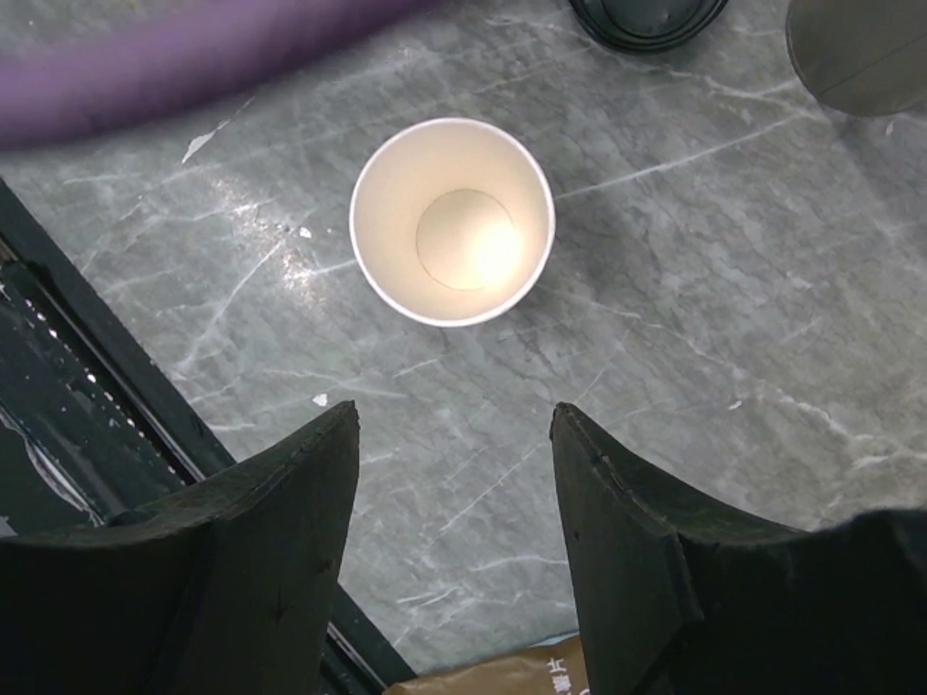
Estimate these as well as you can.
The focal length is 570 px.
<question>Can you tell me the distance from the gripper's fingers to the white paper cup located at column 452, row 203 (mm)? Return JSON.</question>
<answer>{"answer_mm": 222}</answer>
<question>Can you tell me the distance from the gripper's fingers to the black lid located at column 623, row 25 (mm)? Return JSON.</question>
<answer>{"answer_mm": 285}</answer>
